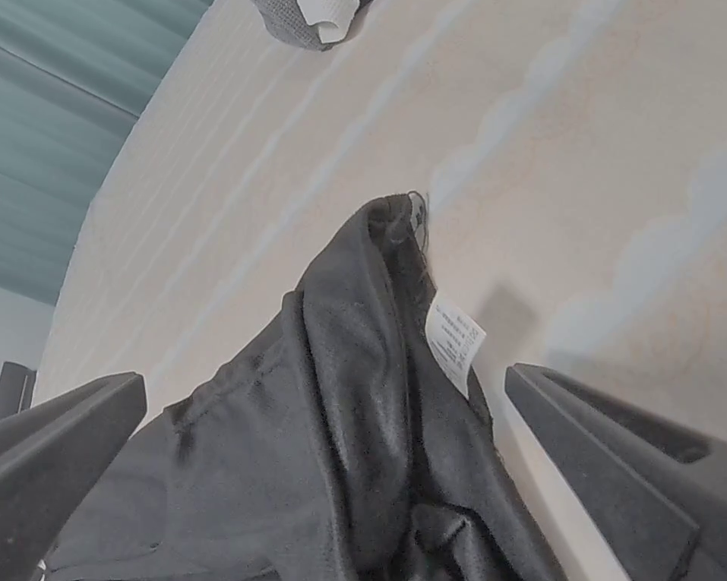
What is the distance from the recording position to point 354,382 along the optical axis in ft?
0.434

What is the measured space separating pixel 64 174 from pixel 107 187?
78.4cm

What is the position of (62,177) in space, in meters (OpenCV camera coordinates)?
(-1.482, -0.481, 1.553)

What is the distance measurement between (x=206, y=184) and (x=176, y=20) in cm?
135.9

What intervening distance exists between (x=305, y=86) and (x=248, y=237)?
0.394ft

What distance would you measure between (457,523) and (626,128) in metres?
0.125

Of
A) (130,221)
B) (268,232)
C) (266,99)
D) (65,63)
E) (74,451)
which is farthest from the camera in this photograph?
(65,63)

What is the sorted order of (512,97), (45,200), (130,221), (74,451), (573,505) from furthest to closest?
(45,200) > (130,221) > (512,97) > (573,505) > (74,451)

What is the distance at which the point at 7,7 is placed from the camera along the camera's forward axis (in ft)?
2.838

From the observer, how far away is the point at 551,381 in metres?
0.091

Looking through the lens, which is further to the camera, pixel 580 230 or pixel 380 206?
pixel 380 206

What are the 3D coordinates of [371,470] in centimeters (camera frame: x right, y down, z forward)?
(0.3, 5.5, 12.1)

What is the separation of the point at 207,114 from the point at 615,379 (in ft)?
1.637

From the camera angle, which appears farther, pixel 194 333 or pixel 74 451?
pixel 194 333

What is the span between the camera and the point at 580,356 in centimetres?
10.7

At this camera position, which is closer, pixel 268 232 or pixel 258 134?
pixel 268 232

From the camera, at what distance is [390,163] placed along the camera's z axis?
0.178 m

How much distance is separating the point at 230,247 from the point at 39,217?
2175 millimetres

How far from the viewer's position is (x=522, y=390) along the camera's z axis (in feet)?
0.317

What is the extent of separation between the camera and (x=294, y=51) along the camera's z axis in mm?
301

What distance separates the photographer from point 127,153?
0.979 m

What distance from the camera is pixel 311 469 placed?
0.148 metres

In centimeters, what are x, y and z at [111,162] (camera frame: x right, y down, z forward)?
(-120.7, -56.1, 158.2)
